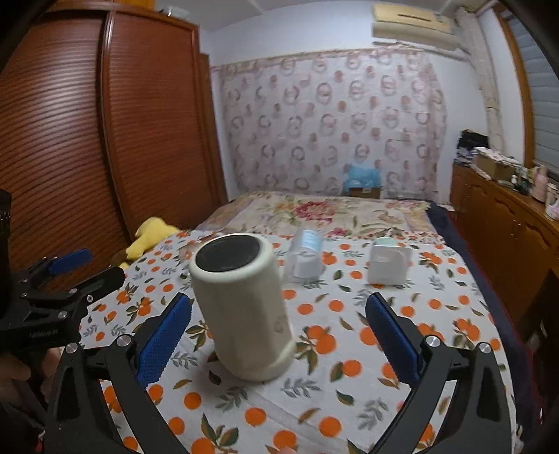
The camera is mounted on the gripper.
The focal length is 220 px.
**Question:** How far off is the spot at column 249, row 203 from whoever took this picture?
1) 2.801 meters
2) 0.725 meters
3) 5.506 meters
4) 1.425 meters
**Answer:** 4

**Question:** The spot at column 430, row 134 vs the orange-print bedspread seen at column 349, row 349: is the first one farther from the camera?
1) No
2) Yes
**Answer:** 2

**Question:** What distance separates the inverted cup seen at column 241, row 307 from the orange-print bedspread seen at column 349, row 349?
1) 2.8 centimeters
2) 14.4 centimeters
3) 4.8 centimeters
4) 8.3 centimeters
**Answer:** 2

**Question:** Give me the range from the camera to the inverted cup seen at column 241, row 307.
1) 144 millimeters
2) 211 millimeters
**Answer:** 1

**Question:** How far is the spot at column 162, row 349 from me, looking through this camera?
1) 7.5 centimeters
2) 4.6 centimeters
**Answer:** 1

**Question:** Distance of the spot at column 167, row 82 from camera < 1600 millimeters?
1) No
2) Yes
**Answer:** 2

